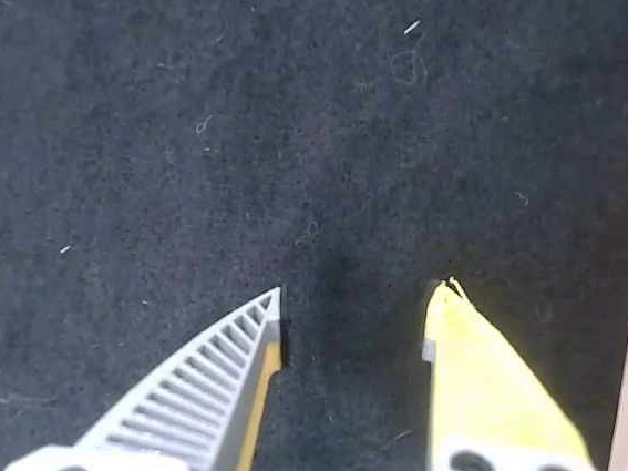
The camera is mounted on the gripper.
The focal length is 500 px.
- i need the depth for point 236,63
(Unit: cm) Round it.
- About 14 cm.
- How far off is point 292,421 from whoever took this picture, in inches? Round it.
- I'd estimate 6 in.
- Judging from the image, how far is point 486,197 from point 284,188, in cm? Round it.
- Approximately 6 cm.
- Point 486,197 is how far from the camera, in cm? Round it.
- Point 486,197 sits about 14 cm away.
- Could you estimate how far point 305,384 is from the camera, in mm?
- Roughly 144 mm from the viewpoint.
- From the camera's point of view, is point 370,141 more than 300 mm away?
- nope
